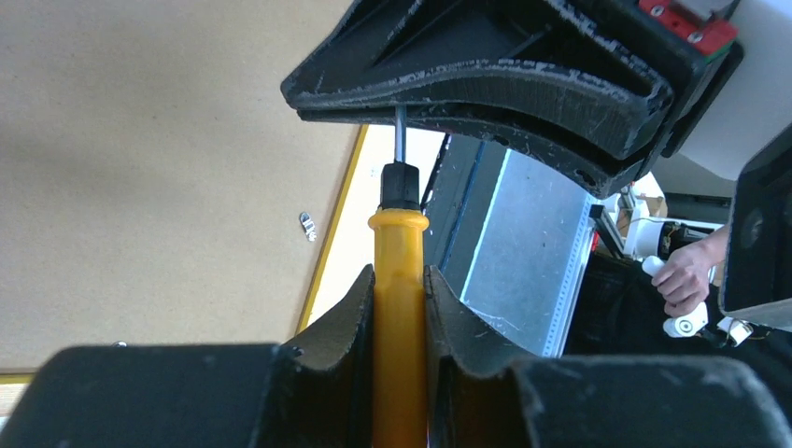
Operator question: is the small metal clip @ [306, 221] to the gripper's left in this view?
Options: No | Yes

Yes

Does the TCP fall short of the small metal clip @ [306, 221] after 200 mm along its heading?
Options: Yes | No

No

